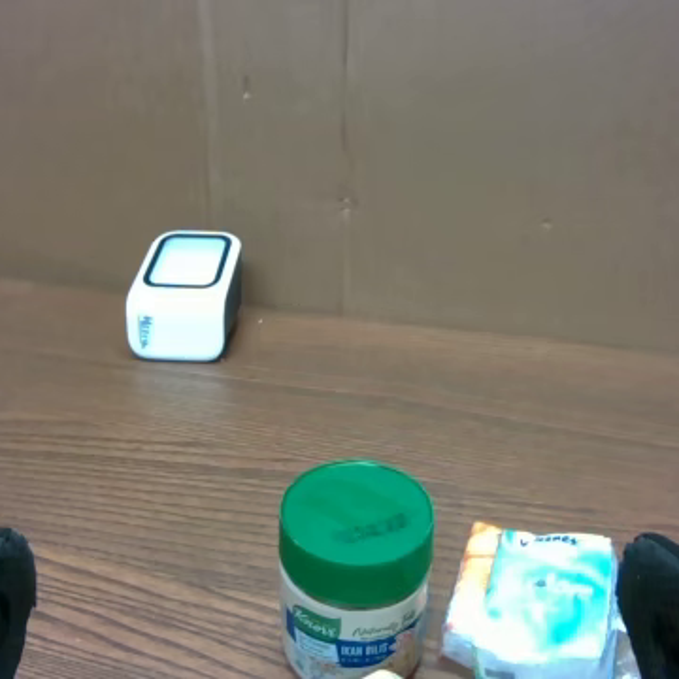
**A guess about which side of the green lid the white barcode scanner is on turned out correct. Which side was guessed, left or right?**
left

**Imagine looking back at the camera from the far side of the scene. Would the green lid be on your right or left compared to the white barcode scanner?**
left

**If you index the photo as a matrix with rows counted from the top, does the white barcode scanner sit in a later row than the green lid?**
no

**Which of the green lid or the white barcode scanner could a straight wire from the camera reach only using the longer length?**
the white barcode scanner

